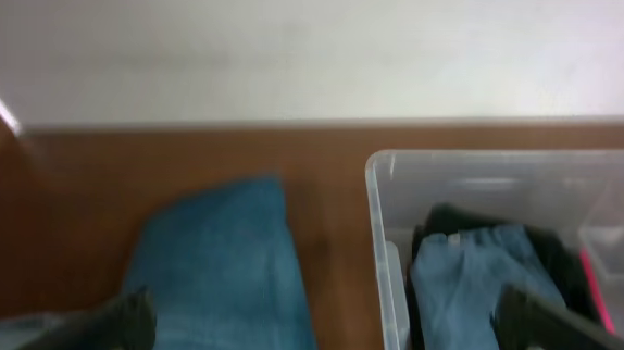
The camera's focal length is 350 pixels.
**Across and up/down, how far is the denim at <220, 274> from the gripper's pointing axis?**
0.111 m to the left; 0.174 m down

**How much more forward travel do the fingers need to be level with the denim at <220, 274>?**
0.207 m

